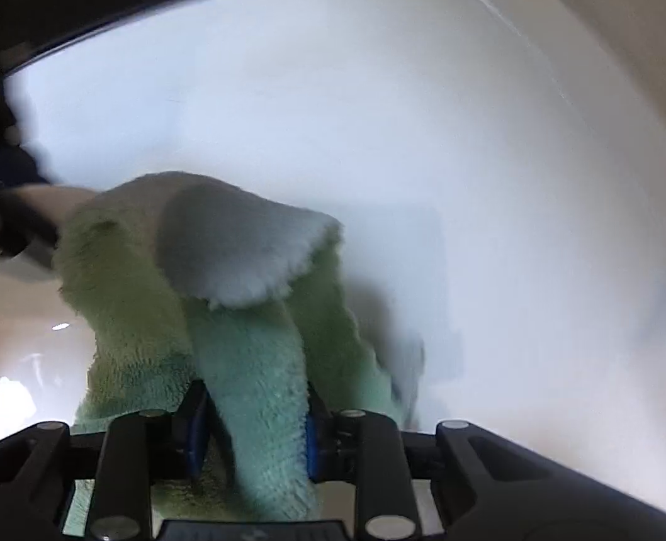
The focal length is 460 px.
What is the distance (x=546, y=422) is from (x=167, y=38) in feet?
1.063

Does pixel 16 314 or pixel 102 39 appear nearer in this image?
pixel 16 314

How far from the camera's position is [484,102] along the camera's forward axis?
0.990ft

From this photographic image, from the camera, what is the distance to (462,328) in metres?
0.239

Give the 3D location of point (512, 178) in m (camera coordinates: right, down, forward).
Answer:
(0.117, -0.058, 0.283)

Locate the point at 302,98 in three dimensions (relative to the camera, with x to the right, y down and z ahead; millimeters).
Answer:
(-16, -102, 264)

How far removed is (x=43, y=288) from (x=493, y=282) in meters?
0.237

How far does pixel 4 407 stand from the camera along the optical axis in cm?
16.7

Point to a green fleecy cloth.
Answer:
[247, 352]

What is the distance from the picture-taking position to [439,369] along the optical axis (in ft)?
0.750

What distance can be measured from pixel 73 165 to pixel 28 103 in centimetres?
6.2

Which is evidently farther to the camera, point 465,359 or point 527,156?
point 527,156

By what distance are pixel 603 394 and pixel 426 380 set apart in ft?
0.424

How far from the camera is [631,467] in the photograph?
0.239 m

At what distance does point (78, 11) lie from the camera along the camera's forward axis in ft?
0.808

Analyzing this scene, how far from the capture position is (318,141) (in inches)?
10.07

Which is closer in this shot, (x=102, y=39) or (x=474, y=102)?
(x=102, y=39)

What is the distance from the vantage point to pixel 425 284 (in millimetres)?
242
